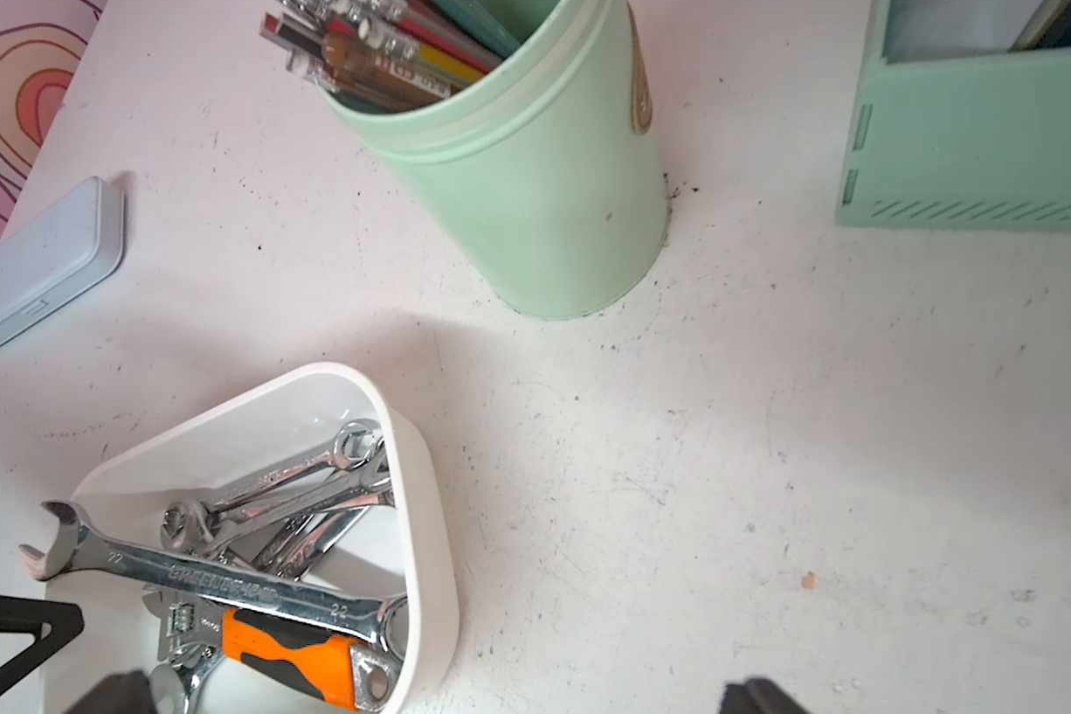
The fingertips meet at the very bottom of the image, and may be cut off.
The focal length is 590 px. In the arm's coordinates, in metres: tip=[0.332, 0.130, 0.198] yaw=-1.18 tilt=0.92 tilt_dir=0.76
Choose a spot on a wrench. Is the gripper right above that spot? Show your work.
Wrench: at (83, 551)
Spot straight below the gripper: (641, 657)
Offset right in the image ≈ -0.298 m
Offset up in the image ≈ 0.045 m
Image right, in the arm's axes = (cos(yaw), sin(yaw)) = (cos(-1.18), sin(-1.18)) = (0.381, -0.925)
Image up, in the arm's axes = (-sin(yaw), cos(yaw)) = (0.925, 0.381)
Move = offset right * image right + offset up * image up = -0.298 * (0.381, -0.925) + 0.045 * (0.925, 0.381) = (-0.072, 0.293) m
Target = tip + move = (0.332, 0.130) + (-0.072, 0.293) = (0.260, 0.423) m
Distance to move = sqrt((-0.072)^2 + 0.293^2) = 0.302 m
Lined up (within 0.02 m)? 0.302 >= 0.02, so no
